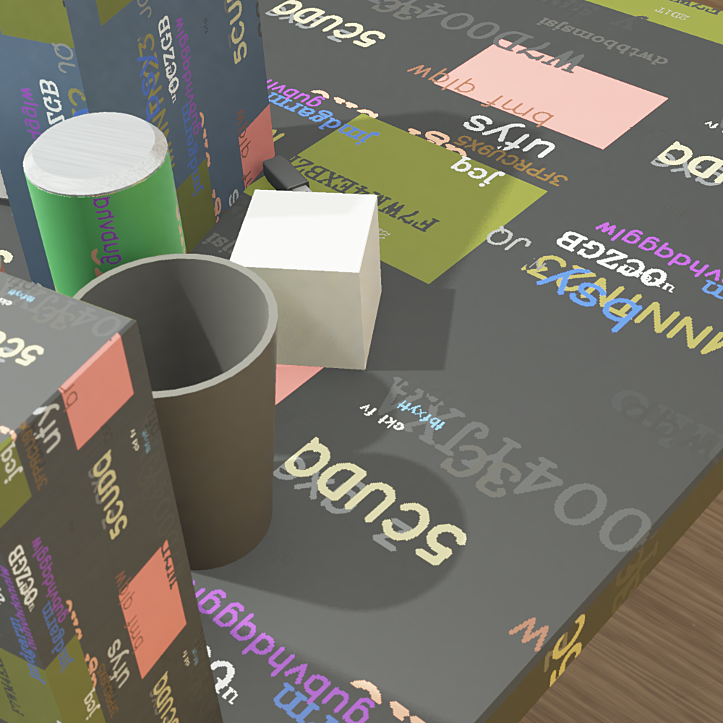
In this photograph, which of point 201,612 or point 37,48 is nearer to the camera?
point 201,612

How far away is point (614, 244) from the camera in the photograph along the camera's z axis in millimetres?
628

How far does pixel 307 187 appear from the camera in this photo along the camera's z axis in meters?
0.661

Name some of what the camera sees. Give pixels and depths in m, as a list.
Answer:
- cup (216, 415): 0.425 m

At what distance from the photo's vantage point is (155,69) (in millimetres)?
567

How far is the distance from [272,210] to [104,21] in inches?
4.22

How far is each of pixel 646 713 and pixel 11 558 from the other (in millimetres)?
1143

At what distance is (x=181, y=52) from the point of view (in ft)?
1.914

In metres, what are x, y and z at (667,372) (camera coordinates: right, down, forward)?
(0.134, 0.005, 0.558)

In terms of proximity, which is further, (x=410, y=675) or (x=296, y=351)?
(x=296, y=351)

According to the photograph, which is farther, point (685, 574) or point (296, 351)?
point (685, 574)

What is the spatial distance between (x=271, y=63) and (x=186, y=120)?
0.191 m

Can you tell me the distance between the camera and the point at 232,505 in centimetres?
46.4

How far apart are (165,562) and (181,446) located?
7.3cm

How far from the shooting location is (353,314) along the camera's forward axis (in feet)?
1.794

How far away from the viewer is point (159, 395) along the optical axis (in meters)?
0.412

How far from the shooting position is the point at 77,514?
1.038 ft

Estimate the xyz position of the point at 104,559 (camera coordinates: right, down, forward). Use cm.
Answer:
(-6.7, 5.2, 33.4)
